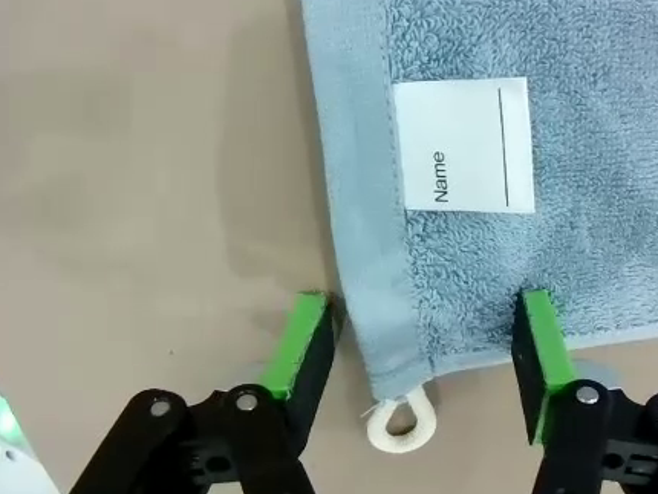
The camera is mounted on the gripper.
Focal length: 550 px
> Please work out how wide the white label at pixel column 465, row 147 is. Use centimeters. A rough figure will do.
The white label at pixel column 465, row 147: about 3 centimetres.
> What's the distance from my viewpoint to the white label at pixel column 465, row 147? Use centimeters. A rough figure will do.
Roughly 13 centimetres from the viewpoint.
